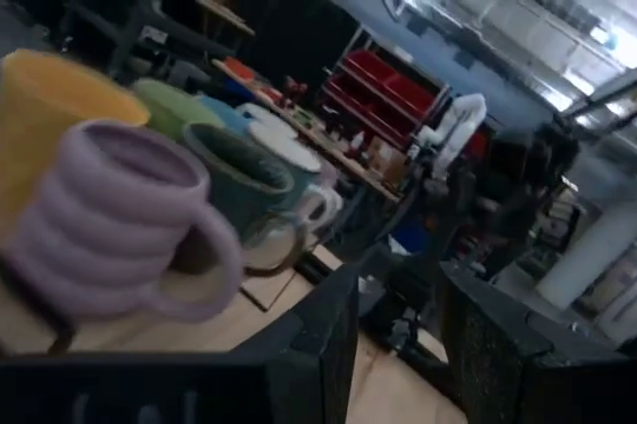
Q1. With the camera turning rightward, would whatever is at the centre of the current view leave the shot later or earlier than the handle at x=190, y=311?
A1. Later

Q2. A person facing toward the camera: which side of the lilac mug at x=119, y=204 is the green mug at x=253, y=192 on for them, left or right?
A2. Left

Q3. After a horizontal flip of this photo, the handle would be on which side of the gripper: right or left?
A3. Right

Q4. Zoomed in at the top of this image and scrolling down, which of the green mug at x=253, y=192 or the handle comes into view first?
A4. The green mug

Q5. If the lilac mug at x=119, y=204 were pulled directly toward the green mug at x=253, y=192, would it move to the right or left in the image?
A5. Right

